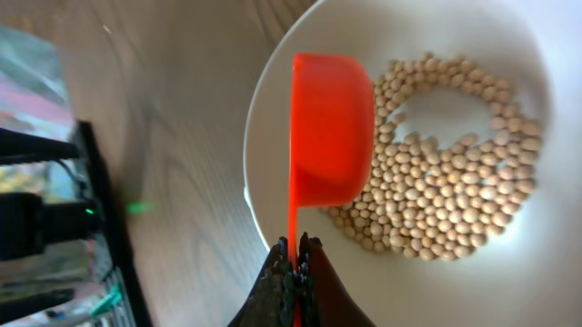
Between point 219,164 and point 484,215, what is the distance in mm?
265

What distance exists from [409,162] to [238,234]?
0.680 ft

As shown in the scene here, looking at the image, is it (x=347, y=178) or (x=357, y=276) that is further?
(x=357, y=276)

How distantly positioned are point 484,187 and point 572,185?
3.4cm

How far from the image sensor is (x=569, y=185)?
0.129 meters

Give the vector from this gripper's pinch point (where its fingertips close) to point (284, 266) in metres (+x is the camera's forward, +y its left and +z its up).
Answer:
(-0.013, 0.001, 0.006)

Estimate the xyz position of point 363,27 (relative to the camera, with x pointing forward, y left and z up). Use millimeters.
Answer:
(164, -42, 75)

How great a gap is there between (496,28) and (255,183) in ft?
0.482

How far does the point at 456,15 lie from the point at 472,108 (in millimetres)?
51

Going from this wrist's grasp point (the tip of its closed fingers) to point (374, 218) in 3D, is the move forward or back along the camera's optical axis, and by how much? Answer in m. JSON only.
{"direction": "forward", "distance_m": 0.094}

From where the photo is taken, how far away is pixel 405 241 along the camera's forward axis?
0.176 meters

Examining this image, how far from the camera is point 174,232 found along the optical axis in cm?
39.3

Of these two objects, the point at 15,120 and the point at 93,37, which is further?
the point at 15,120

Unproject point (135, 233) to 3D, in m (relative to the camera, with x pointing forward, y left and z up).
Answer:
(0.452, 0.235, -0.111)

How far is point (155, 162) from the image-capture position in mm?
426

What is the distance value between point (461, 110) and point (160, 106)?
385 millimetres

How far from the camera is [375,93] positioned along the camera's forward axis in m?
0.192

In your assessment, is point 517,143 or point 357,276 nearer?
point 517,143

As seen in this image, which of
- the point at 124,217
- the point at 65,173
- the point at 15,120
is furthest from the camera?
the point at 15,120

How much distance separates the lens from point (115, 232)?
47.0cm

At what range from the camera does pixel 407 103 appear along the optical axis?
0.182 meters

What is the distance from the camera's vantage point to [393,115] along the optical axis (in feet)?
0.615

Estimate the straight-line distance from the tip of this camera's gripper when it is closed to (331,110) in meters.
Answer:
0.055

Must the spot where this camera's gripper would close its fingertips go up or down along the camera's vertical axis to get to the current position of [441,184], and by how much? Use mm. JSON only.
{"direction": "up", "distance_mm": 22}

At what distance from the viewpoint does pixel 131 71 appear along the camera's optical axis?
0.477 meters

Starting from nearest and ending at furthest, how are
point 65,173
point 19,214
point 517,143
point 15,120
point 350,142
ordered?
1. point 350,142
2. point 517,143
3. point 19,214
4. point 65,173
5. point 15,120

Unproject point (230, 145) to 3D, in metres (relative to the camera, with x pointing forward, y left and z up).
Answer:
(0.334, 0.065, 0.018)
